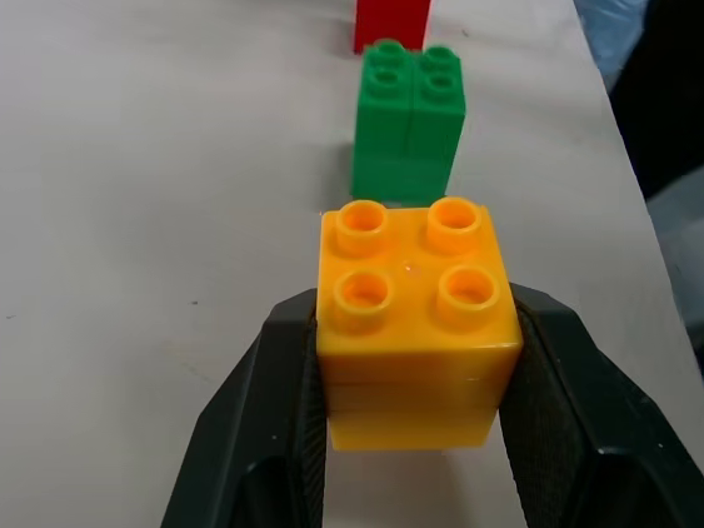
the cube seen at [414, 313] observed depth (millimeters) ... 78
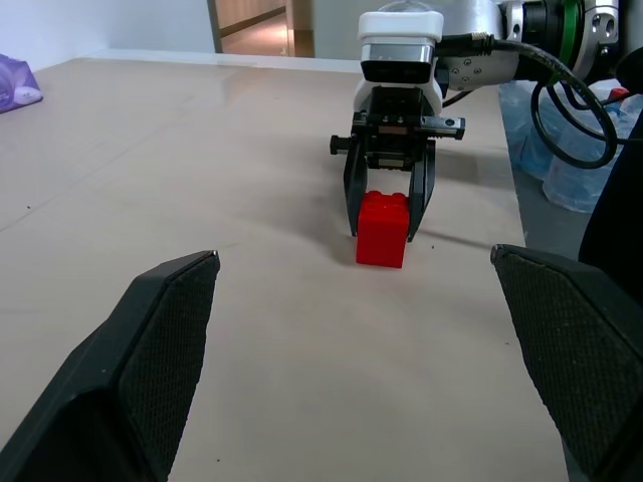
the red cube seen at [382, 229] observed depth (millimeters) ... 243
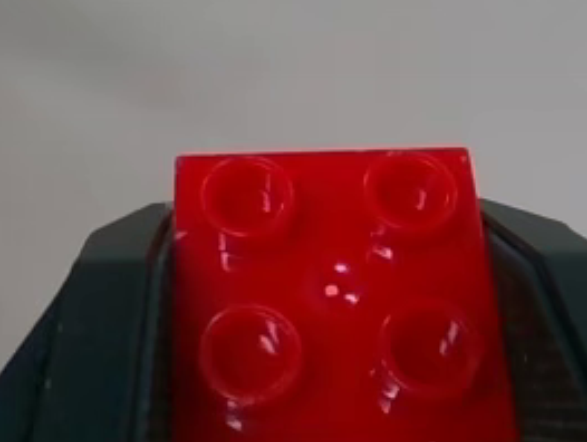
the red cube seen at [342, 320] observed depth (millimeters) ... 81
